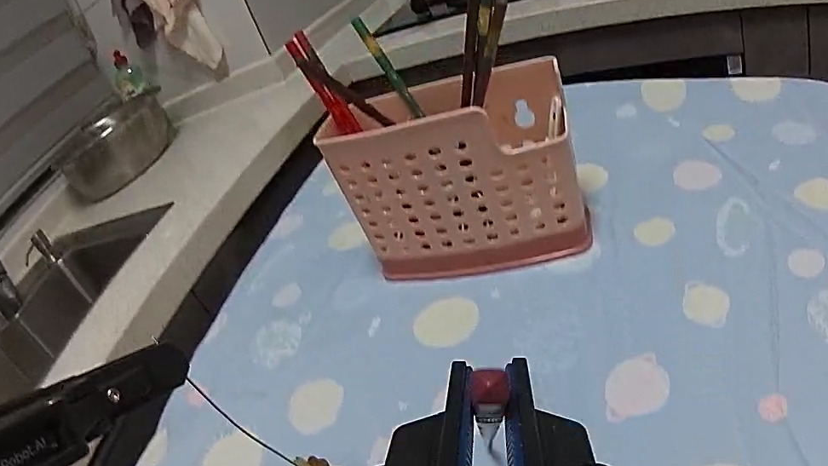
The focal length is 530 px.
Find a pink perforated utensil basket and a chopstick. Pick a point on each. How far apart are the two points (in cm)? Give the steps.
Pink perforated utensil basket: pixel (456, 189), depth: about 38.8 cm
Chopstick: pixel (370, 43), depth: about 39.0 cm
Difference across the image: about 13.8 cm
Depth difference = 39.0 - 38.8 = 0.2 cm
Distance = sqrt(difference across the image^2 + depth difference^2) = sqrt(13.8^2 + 0.2^2) = 13.8 cm
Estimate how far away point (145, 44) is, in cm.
85.1
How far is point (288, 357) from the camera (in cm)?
42.0
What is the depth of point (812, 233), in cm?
36.0
